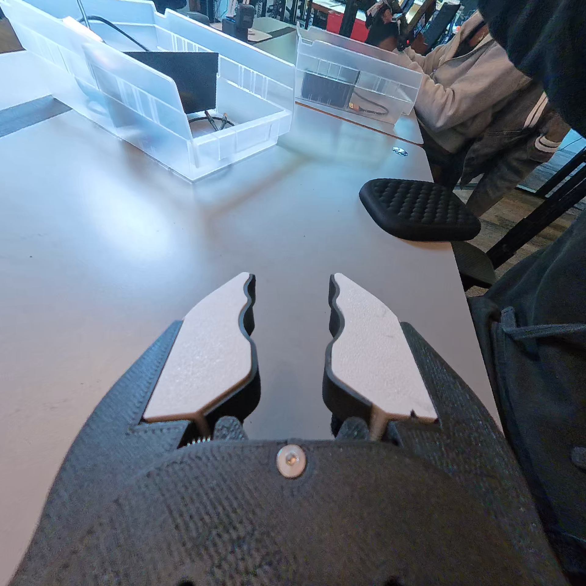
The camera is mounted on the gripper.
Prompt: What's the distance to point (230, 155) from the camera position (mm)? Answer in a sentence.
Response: Point (230, 155) appears at a camera distance of 323 mm.

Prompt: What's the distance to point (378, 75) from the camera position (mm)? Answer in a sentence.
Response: Point (378, 75) appears at a camera distance of 535 mm.

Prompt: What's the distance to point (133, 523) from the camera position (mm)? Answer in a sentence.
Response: Point (133, 523) appears at a camera distance of 42 mm.

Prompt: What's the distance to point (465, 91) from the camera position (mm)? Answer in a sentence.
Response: Point (465, 91) appears at a camera distance of 727 mm.

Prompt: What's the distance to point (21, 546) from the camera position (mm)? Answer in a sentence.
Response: Point (21, 546) appears at a camera distance of 113 mm.

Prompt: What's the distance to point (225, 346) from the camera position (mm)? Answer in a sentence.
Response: Point (225, 346) appears at a camera distance of 81 mm.

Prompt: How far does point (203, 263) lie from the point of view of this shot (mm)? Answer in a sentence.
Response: In camera coordinates, point (203, 263) has a depth of 234 mm.

